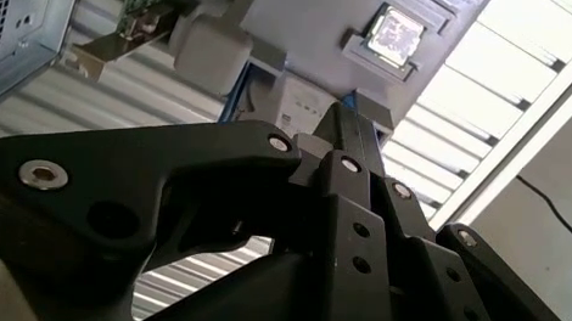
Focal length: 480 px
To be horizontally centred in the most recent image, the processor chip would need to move left.
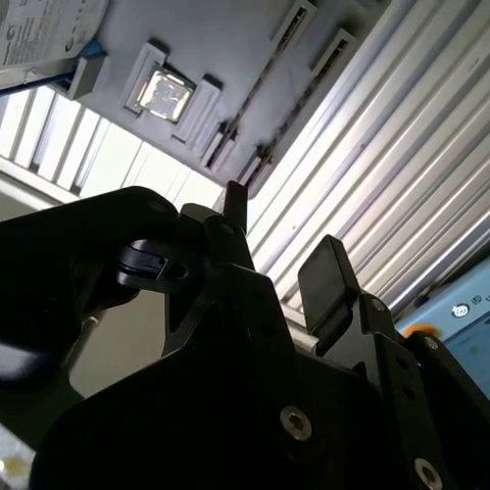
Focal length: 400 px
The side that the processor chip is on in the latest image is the left.
